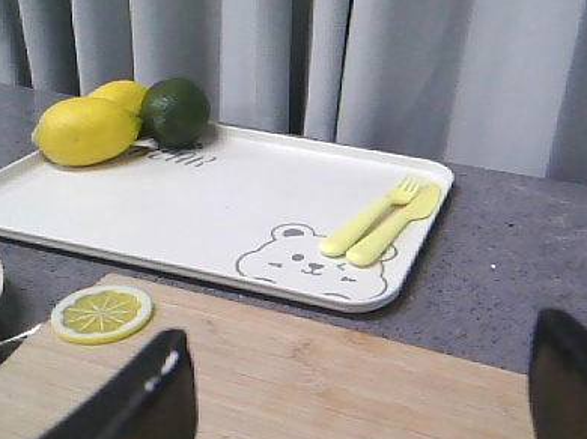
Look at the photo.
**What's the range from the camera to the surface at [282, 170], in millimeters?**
712 millimeters.

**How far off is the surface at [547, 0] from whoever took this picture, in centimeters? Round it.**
67 centimeters.

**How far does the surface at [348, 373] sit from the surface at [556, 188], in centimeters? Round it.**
37 centimeters.

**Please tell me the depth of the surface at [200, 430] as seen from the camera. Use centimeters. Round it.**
11 centimeters.

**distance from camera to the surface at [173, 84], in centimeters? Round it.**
73 centimeters.

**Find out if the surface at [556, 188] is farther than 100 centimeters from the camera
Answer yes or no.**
No.

